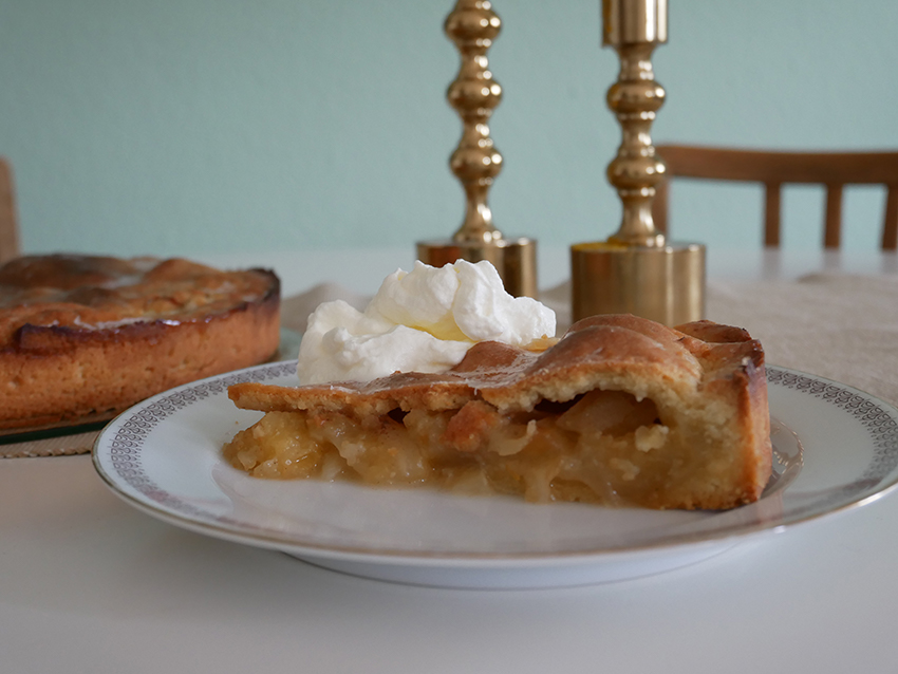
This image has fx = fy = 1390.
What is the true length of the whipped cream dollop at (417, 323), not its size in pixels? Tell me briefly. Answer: Somewhere around 6.7cm.
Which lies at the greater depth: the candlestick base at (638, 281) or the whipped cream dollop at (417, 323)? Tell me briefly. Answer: the candlestick base
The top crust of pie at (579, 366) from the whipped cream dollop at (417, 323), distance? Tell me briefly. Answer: Roughly 7.2cm.
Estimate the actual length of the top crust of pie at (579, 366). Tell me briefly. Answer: 12.4cm end to end.
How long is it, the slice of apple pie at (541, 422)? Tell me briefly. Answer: About 12.5cm.
